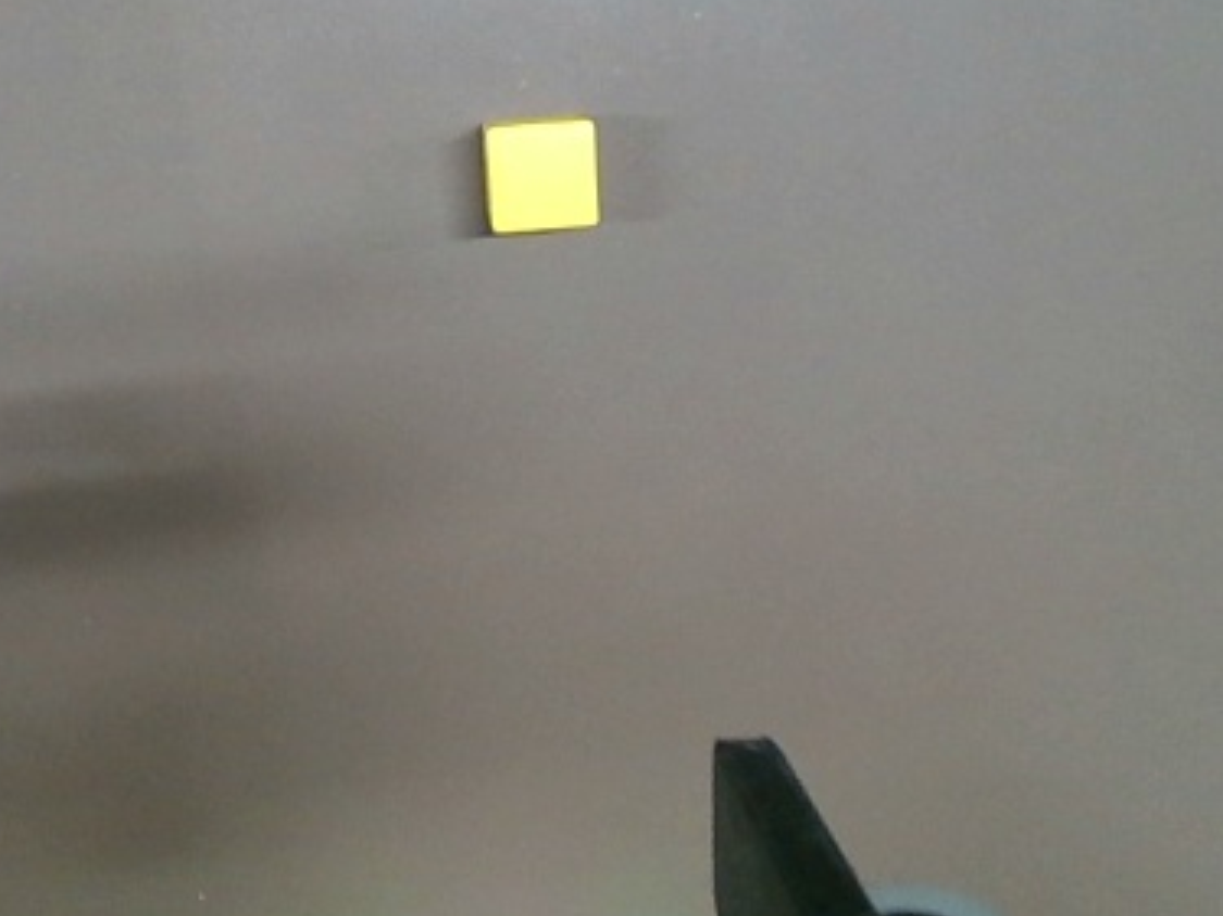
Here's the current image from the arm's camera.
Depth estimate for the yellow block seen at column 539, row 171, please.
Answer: 597mm from the camera.
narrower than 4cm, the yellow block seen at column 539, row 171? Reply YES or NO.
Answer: NO
